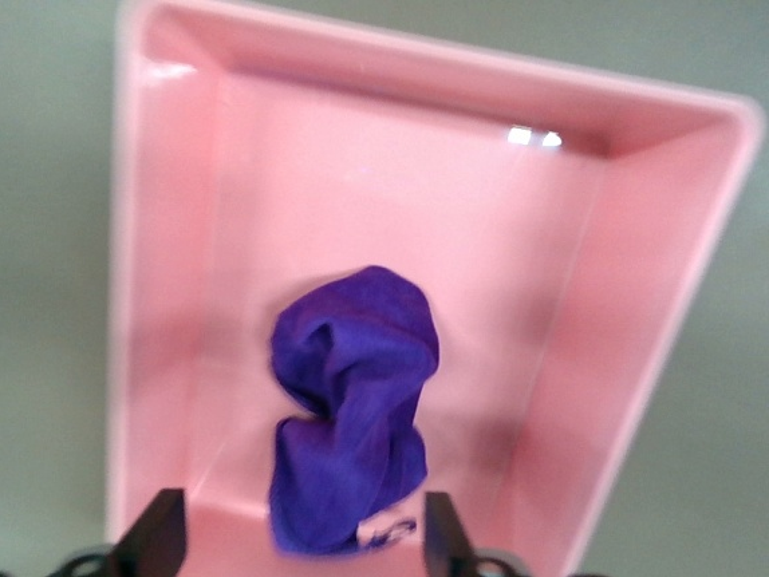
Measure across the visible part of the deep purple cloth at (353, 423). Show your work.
Actual size ≈ 17.9 cm
Edges: (352, 552), (355, 274)
Apparent size = sqrt((355 - 352)^2 + (552 - 274)^2) = 278 px
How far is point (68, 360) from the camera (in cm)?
35.3
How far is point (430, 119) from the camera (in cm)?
28.8
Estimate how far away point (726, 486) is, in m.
0.357
